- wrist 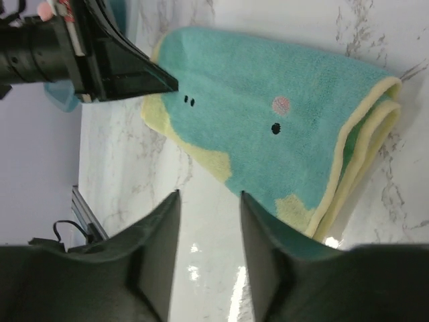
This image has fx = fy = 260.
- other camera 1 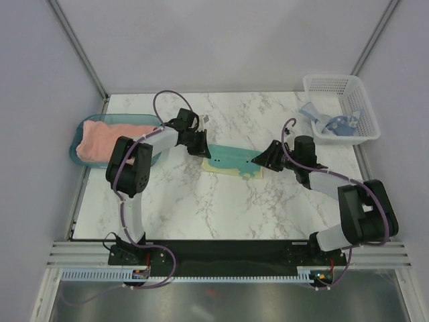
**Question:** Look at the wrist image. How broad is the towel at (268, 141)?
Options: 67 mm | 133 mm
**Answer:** 133 mm

